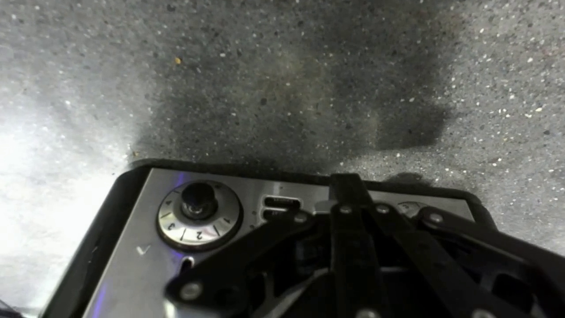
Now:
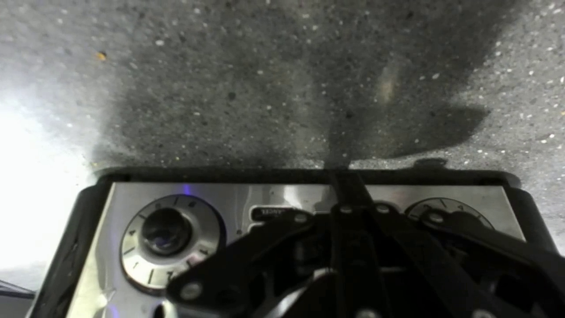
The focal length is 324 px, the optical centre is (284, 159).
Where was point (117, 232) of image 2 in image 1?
[154, 203]
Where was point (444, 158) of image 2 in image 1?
[420, 173]
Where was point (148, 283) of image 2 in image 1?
[180, 240]
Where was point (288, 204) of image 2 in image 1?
[295, 197]
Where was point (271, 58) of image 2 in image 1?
[298, 74]
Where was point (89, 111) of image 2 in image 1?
[151, 104]
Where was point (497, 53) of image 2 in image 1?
[453, 86]
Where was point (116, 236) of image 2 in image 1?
[154, 206]
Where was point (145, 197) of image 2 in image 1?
[179, 180]
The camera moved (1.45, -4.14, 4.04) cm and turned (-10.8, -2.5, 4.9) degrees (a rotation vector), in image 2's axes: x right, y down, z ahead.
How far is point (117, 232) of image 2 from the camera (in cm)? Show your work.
Same point in image 1: (154, 203)
Lens distortion: small
With the camera's turn undone = (154, 203) rotated by (10.8, 2.5, -4.9) degrees = (173, 152)
Disparity in y = 152 - 232 = -80 px
Pixels from centre = 152 - 159 = -7 px
Depth = (focal length × move down - pixels from centre × move ahead) / disparity = (324 × (-4.14) - (-7) × 4.04) / (-80) = (-1341.36 - (-28.28)) / (-80) = -1313.08 / (-80) = 16.4 cm
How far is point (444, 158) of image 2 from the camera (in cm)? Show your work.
Same point in image 1: (420, 173)
Lens distortion: small
With the camera's turn undone = (420, 173) rotated by (10.8, 2.5, -4.9) degrees = (437, 99)
Disparity in y = 99 - 158 = -59 px
Pixels from centre = 99 - 159 = -60 px
Depth = (focal length × move down - pixels from centre × move ahead) / disparity = (324 × (-4.14) - (-60) × 4.04) / (-59) = (-1341.36 - (-242.4)) / (-59) = -1098.96 / (-59) = 18.6 cm
